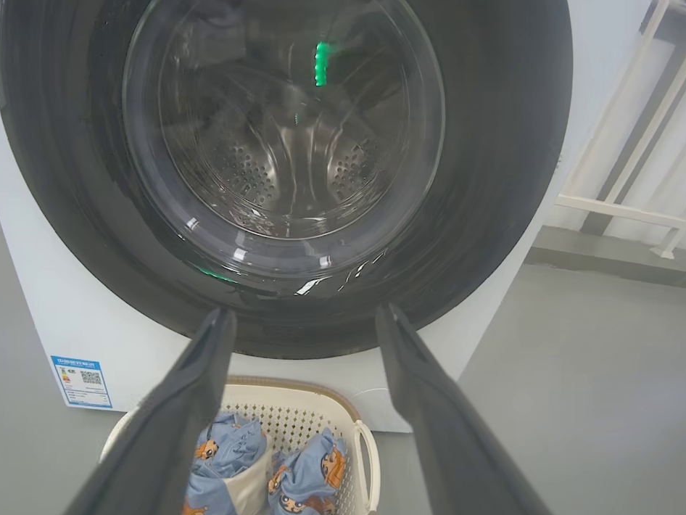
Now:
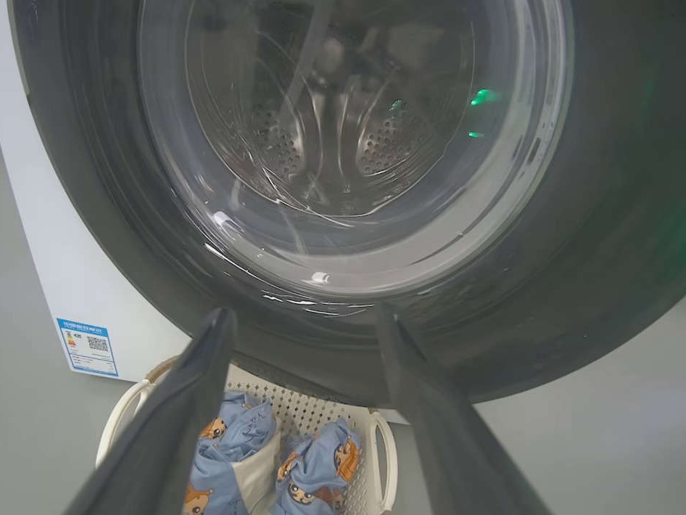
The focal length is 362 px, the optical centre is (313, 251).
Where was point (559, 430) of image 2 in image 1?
[543, 426]
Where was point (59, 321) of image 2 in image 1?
[53, 359]
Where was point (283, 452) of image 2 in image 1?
[274, 468]
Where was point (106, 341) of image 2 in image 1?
[99, 374]
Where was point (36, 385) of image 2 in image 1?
[33, 423]
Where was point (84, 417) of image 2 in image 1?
[81, 450]
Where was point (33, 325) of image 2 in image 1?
[27, 365]
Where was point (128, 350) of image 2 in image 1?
[121, 383]
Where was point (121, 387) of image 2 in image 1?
[115, 418]
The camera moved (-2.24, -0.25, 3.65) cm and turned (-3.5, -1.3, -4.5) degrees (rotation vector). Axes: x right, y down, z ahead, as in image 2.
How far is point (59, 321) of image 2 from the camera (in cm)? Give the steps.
Match in image 1: (53, 359)
Lens distortion: small
With the camera's turn undone = (53, 359) rotated by (3.5, 1.3, 4.5) degrees = (62, 314)
Disparity in y = 314 − 321 = -7 px, too small to triangulate
Depth by eye ≈ 45.4 cm
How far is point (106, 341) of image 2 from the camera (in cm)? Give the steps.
Match in image 1: (99, 374)
Lens distortion: small
With the camera's turn undone = (99, 374) rotated by (3.5, 1.3, 4.5) degrees = (106, 332)
Disparity in y = 332 − 341 = -9 px, too small to triangulate
Depth by eye ≈ 47.1 cm
